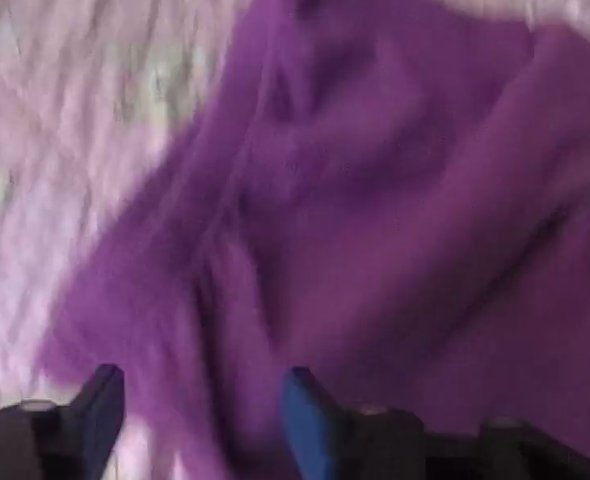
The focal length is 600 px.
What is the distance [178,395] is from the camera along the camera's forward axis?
0.221 meters

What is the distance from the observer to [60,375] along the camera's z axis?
21.5 centimetres

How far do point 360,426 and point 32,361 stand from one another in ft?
0.523

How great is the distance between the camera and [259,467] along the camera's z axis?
0.719 feet

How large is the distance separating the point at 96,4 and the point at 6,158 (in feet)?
0.358

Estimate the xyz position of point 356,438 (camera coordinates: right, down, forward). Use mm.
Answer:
(11, 33, 97)

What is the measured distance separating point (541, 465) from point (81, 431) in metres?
0.077

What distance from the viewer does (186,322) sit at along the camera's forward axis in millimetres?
235

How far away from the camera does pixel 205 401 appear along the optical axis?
22.3 centimetres

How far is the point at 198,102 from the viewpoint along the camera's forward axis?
297 mm

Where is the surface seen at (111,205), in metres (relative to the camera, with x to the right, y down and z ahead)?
(-0.080, -0.015, 0.253)

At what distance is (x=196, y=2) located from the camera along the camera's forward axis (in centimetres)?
32.5

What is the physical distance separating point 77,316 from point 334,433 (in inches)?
6.15

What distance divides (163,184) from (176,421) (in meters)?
0.108

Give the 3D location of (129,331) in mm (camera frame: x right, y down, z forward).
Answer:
(-65, 36, 228)

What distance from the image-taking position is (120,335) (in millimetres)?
227

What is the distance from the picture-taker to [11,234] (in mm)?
228

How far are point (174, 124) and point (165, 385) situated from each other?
130 millimetres
